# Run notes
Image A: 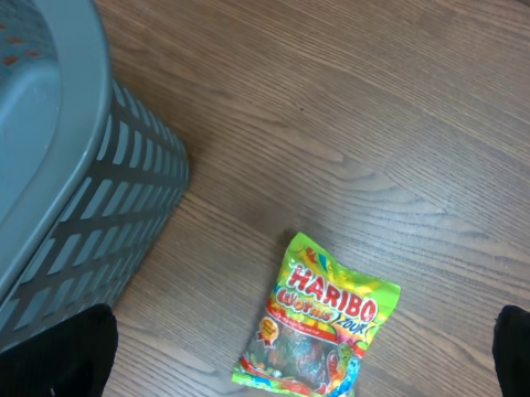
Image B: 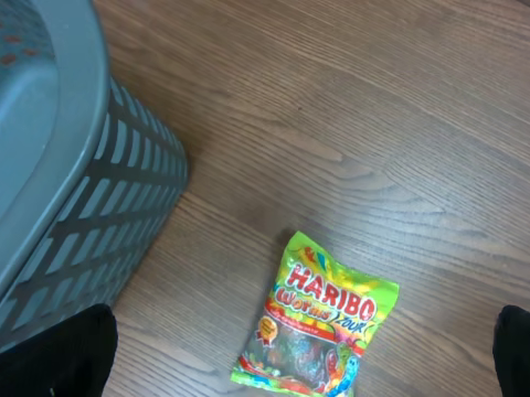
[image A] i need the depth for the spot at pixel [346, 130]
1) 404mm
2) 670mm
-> 1)
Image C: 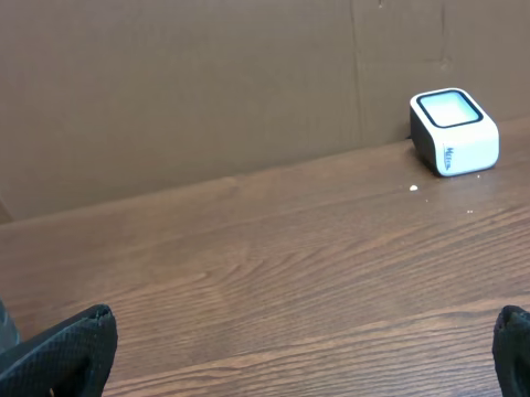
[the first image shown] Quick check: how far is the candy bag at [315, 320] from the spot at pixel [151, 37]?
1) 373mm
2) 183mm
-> 1)
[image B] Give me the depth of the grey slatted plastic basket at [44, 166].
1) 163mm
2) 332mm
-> 1)
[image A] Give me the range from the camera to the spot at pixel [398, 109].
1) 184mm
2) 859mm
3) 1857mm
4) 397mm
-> 4)
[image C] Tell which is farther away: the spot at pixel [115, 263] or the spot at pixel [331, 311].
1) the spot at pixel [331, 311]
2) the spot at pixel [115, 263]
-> 2)
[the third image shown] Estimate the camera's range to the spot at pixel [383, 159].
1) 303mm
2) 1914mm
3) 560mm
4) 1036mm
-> 3)
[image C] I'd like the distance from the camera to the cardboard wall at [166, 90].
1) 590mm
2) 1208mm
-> 1)
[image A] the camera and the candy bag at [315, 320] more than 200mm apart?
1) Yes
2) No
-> 1)
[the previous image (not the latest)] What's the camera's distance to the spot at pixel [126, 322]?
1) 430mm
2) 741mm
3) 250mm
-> 1)
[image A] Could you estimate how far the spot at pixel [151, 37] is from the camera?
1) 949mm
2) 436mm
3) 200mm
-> 2)
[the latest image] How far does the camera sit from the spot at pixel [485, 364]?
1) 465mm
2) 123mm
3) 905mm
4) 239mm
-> 4)
